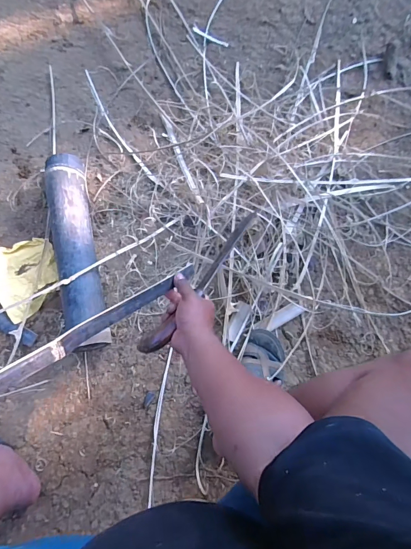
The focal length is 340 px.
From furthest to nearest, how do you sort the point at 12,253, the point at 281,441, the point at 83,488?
1. the point at 12,253
2. the point at 83,488
3. the point at 281,441

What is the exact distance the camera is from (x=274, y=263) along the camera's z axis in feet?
2.790

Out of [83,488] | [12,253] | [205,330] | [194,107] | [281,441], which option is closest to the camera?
[281,441]

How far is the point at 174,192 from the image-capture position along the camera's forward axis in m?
0.897

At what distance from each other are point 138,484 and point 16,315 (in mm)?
460

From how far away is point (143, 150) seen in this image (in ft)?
3.164

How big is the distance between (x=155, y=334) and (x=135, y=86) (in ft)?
2.746

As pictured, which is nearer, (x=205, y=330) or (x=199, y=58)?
(x=205, y=330)

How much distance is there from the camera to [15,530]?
2.225 ft

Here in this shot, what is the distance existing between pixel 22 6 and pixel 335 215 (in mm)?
1232

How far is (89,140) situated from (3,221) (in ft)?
1.061

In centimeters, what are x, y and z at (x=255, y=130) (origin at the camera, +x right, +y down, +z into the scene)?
(13.9, -40.0, 96.8)

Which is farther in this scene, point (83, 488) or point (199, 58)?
point (199, 58)

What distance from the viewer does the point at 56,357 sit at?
0.400 metres

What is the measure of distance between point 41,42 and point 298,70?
81.1 centimetres

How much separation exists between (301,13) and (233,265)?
3.250ft

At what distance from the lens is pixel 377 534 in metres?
0.198

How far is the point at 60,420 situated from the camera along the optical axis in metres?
0.747

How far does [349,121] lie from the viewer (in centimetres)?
97.5

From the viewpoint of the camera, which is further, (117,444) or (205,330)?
(117,444)

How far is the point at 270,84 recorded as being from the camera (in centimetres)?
108.0

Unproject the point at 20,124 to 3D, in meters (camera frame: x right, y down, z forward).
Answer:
(-0.526, -0.427, 0.981)

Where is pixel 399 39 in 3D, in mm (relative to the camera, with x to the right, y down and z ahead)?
(663, -800, 1198)
